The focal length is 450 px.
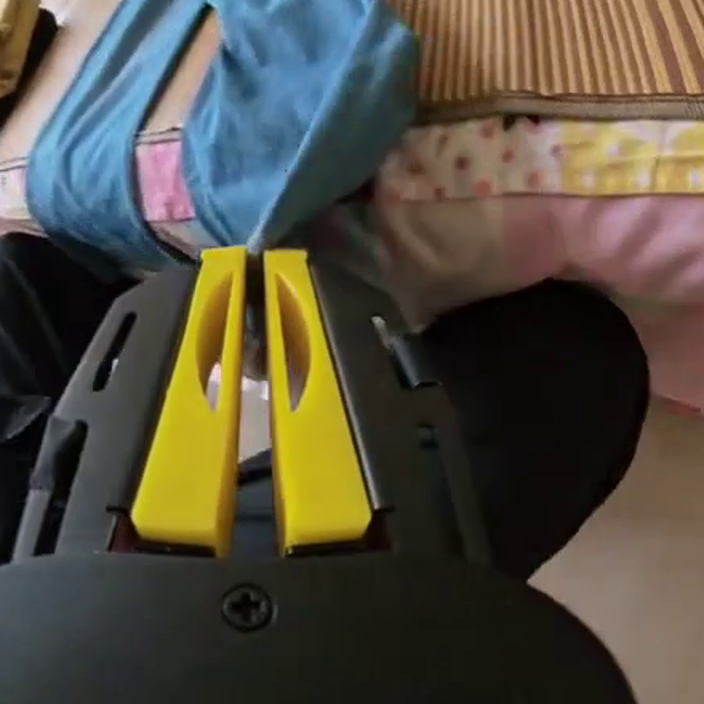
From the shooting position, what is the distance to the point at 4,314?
1.383 feet

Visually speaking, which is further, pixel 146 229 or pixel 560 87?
pixel 146 229

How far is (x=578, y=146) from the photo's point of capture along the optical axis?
0.214 m

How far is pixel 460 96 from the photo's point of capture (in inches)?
9.16

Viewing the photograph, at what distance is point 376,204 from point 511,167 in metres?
0.085

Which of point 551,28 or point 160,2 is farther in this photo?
point 160,2

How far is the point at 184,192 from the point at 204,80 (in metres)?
0.100

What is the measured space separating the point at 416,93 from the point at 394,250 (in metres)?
0.101

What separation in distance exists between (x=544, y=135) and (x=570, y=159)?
0.020 meters

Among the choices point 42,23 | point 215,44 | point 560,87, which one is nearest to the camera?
point 560,87

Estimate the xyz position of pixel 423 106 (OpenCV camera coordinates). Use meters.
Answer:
(0.048, -0.143, 0.242)

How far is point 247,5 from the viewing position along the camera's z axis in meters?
0.275

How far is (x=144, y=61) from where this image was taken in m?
0.363

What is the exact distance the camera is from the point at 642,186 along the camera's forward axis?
0.204m

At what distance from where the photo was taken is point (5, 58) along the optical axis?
1.537 feet

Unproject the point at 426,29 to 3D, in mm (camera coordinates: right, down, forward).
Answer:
(61, -210, 251)

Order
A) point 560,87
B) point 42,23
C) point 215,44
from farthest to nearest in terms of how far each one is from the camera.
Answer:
point 42,23 > point 215,44 > point 560,87

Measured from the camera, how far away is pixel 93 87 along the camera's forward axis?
0.390 m

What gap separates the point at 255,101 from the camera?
272 mm

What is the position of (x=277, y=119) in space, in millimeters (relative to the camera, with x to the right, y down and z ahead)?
(-45, -152, 264)

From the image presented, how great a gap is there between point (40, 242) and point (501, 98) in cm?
55.7

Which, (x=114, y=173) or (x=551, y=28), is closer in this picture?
(x=551, y=28)

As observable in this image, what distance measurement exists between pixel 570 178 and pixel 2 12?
87.3 centimetres
